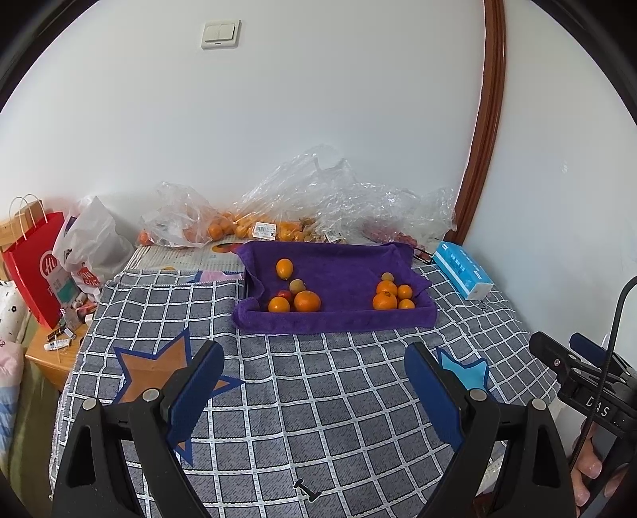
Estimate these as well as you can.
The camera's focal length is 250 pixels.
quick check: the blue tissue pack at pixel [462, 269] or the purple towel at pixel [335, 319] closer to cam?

I'd say the purple towel.

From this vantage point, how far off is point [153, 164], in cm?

About 47.6 centimeters from the camera.

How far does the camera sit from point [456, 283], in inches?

Around 19.6 inches.

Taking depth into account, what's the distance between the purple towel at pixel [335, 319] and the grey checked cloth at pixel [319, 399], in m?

Roughly 0.124 meters.

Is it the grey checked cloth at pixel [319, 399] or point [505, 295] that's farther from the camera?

point [505, 295]

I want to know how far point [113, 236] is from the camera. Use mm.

Roughly 457 millimeters from the viewpoint.

